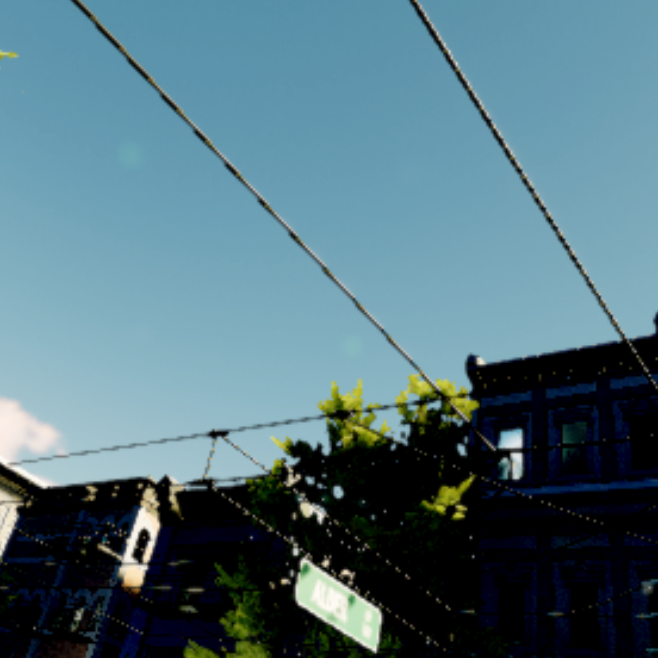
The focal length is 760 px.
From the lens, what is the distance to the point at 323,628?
47.5 feet

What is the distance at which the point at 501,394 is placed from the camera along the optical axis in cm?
2126

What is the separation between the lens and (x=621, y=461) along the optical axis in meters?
18.7

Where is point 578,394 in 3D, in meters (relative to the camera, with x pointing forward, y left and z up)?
(19.99, -6.07, -1.51)

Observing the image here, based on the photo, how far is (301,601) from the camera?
8.63 m

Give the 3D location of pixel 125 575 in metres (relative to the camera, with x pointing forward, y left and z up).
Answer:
(25.95, 7.03, -8.17)

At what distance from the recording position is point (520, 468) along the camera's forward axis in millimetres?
19948

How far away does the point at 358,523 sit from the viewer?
15.4 metres

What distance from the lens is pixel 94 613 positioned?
83.9 ft

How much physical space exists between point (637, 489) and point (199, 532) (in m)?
13.2

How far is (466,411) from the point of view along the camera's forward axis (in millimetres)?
16775

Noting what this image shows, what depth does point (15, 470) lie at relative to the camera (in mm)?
33598

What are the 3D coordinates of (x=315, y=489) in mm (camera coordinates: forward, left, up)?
(17231, 407, -3448)
